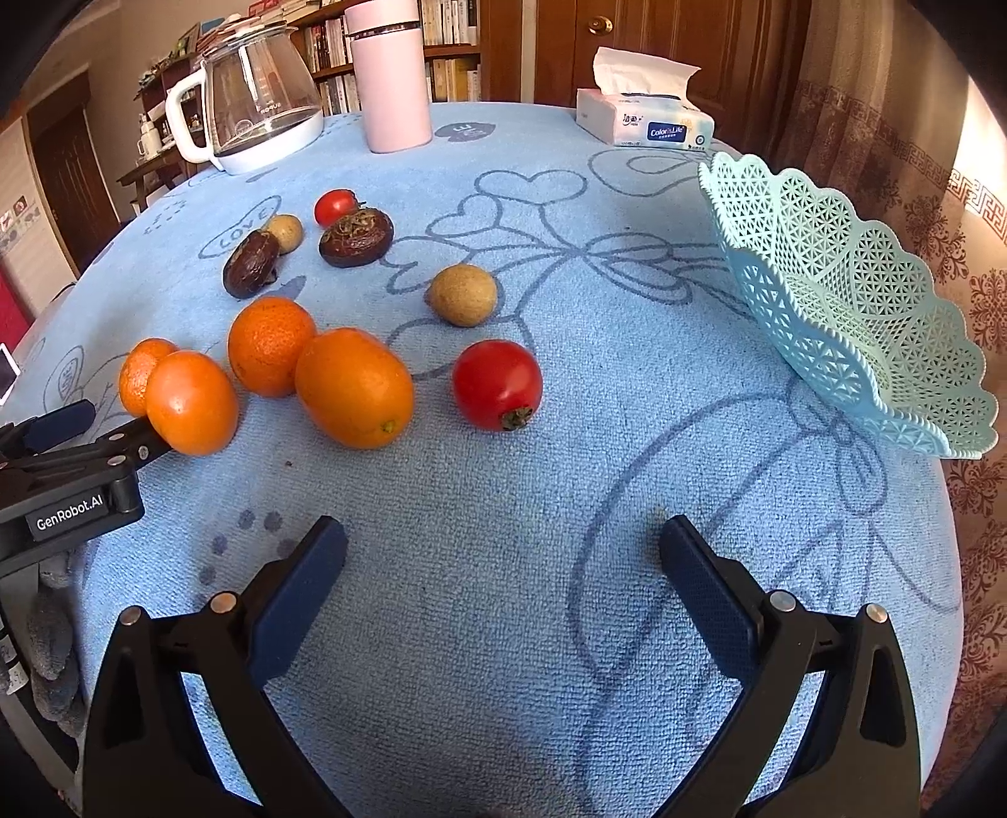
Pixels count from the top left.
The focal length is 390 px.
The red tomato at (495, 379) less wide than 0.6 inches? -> No
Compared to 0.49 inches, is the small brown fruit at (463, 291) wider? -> Yes
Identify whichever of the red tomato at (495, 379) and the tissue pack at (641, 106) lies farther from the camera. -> The tissue pack
